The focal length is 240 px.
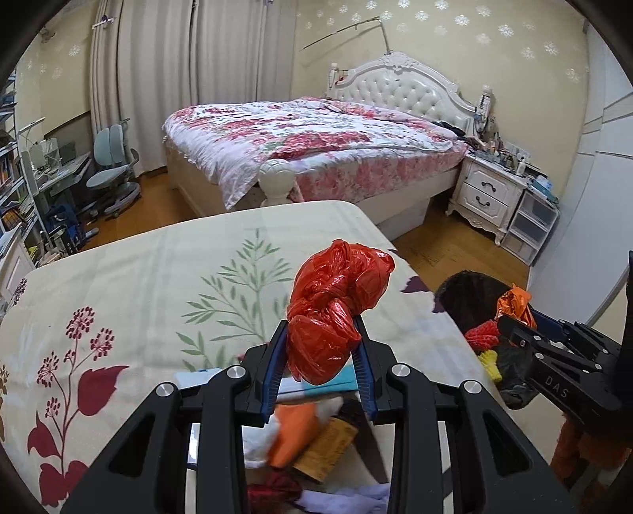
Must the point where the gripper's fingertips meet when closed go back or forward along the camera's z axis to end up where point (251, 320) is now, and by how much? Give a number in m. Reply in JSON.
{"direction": "forward", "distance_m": 0.099}

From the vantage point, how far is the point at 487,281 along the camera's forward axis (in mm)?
404

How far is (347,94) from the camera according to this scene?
2.27 meters

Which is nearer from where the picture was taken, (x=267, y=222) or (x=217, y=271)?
(x=217, y=271)

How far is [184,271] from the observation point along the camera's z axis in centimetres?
27.0

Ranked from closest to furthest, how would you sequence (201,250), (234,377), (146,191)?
1. (234,377)
2. (201,250)
3. (146,191)

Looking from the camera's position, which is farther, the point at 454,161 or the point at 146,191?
the point at 146,191

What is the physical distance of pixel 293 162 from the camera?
0.65 m

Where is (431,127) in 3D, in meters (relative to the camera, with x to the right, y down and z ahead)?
(0.805, -0.984, 1.382)

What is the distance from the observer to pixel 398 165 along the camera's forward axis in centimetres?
95.0

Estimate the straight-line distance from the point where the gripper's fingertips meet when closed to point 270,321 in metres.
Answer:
0.11

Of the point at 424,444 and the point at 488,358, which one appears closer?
the point at 424,444

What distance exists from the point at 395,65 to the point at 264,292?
2621mm

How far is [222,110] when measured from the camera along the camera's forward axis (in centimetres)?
154.3

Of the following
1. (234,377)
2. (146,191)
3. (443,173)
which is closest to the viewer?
(234,377)

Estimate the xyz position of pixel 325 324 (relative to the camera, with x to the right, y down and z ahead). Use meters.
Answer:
(0.003, 0.025, 0.101)

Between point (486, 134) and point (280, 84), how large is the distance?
2511 millimetres

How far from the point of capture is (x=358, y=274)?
11.5 cm

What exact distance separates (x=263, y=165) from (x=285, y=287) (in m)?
0.41

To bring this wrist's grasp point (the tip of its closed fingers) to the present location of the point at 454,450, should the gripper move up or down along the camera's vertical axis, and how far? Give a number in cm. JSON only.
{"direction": "down", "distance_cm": 2.2}

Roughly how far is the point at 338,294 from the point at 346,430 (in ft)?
0.34

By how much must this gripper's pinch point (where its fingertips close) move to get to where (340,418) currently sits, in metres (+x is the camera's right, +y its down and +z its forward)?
(0.016, 0.073, 0.018)

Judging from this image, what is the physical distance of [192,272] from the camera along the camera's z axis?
0.889 feet

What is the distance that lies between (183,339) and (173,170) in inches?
80.12

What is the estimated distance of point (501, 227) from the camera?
144.9cm

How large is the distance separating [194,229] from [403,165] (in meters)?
0.95

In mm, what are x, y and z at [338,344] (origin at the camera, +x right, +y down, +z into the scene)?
(9, 33, 97)
